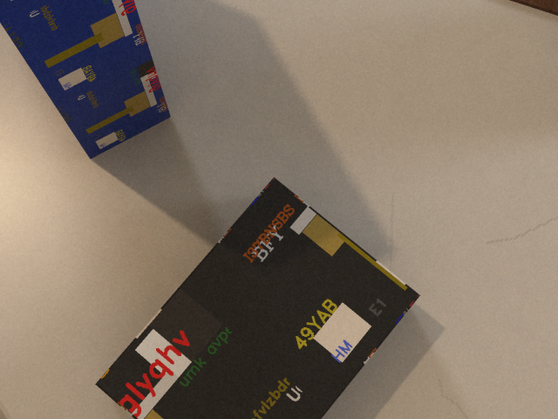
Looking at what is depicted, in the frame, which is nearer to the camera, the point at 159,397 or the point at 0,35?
the point at 159,397

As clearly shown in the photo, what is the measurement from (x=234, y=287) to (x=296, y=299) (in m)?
0.020

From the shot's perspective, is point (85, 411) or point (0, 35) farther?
point (0, 35)

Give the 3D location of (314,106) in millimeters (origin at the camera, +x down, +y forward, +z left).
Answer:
(-39, 359, -13)

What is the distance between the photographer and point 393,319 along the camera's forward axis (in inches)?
12.40

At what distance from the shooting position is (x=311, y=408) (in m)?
0.308

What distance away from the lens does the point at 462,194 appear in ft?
1.153

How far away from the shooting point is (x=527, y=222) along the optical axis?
349mm

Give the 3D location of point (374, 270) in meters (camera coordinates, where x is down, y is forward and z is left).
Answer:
(0.020, 0.319, -0.032)

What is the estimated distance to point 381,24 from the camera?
1.201ft

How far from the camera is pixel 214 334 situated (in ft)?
1.028

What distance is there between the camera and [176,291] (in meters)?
0.317

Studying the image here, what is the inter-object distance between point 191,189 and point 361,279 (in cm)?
7.4

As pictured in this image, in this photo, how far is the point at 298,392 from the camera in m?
0.309

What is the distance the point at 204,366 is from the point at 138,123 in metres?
0.092

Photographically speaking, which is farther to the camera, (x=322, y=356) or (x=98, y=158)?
(x=98, y=158)

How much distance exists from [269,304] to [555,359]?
4.13 inches
